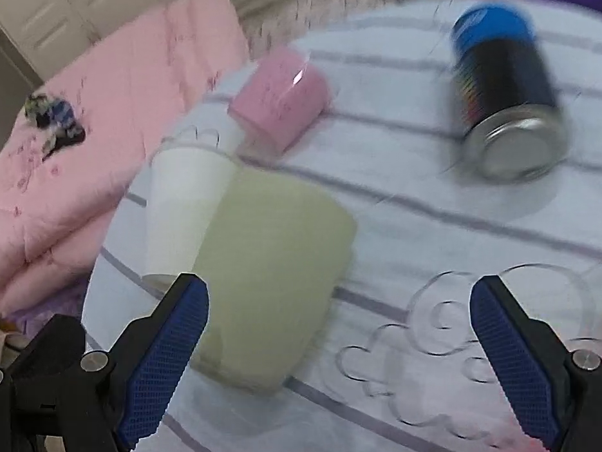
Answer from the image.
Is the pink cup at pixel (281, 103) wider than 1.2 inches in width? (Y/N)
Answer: Y
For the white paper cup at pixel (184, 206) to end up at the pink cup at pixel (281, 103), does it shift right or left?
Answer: Right
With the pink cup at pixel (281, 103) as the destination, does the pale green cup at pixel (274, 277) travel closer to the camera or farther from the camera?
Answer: Farther
